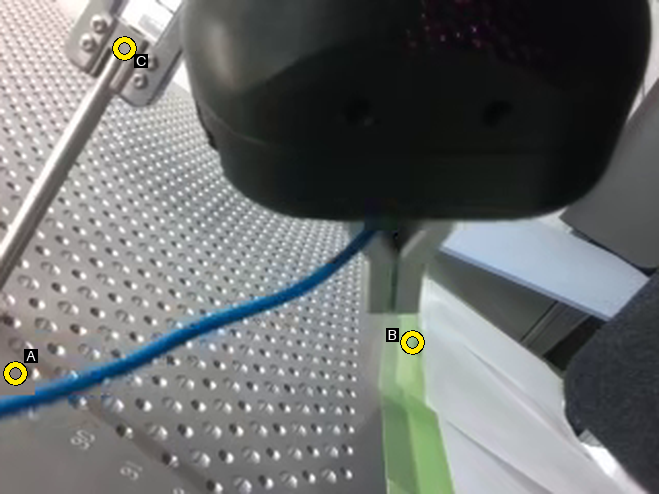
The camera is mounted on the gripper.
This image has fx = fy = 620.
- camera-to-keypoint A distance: 23 centimetres
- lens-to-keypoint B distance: 54 centimetres
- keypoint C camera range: 21 centimetres
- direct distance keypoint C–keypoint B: 39 centimetres
